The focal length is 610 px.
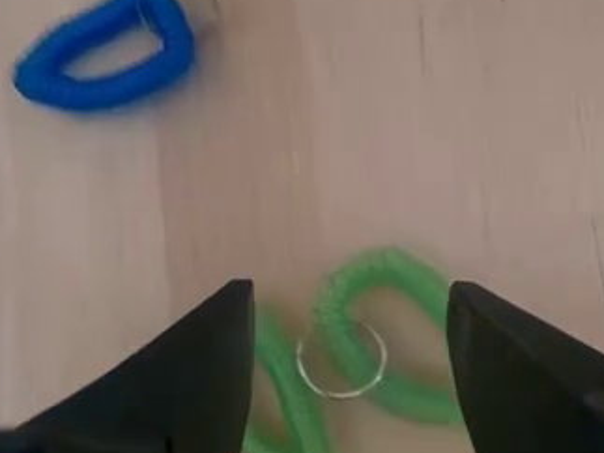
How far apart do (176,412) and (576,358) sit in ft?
0.162

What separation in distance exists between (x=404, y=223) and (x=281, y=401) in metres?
0.062

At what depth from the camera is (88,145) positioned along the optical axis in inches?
7.40

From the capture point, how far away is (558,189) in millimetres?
171

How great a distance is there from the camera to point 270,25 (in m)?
0.184

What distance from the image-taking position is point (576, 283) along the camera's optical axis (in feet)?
0.554

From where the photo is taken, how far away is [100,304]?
18.5 cm

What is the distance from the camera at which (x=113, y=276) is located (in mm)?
185

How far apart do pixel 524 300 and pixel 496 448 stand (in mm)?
90

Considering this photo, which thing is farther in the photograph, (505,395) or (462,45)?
(462,45)

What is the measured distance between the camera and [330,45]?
0.181 meters

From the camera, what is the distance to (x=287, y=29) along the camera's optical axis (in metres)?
0.183

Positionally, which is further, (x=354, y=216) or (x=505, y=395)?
(x=354, y=216)

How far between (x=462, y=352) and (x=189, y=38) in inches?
4.92

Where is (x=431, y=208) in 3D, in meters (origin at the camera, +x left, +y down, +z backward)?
(-0.037, -0.005, -0.175)

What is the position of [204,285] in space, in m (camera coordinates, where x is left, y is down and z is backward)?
(0.029, 0.017, -0.181)

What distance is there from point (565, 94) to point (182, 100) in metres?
0.112

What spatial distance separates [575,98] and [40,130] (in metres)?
0.161

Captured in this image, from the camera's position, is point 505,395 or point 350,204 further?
point 350,204

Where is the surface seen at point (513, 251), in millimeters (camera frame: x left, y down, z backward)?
(-59, 7, -171)

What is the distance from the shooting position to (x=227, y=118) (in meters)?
0.183
